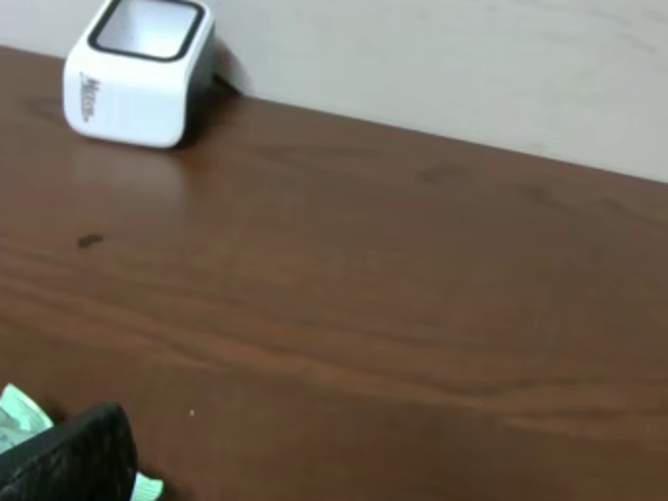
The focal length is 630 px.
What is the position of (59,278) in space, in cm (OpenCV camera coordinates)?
(-14.8, 1.5, 37.5)

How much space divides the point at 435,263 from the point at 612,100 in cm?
27.2

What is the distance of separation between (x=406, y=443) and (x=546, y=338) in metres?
0.124

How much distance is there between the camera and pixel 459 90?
578 mm

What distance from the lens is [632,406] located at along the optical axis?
0.329 metres

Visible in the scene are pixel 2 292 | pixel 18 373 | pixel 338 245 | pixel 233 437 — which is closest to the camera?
pixel 233 437

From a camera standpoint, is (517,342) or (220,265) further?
(220,265)

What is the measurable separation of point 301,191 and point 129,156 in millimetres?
131

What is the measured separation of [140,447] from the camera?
0.949 ft

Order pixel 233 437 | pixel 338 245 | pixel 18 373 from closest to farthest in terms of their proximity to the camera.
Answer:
pixel 233 437
pixel 18 373
pixel 338 245

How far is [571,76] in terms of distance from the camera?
1.797 feet

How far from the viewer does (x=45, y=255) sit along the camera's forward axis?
39.2cm

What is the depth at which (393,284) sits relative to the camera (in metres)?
0.401

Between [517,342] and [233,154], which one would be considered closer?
[517,342]

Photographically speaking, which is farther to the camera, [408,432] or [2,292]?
[2,292]

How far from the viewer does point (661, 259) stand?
462mm

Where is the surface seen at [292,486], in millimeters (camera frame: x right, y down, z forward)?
(-16, 100, 278)

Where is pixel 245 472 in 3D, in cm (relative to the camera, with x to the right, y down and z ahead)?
(-3.6, 9.5, 28.2)

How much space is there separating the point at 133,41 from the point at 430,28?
246 millimetres

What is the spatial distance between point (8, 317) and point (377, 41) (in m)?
0.374

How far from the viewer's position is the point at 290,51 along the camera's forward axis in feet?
1.947

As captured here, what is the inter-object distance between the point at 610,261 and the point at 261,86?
363mm

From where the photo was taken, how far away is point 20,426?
265 millimetres
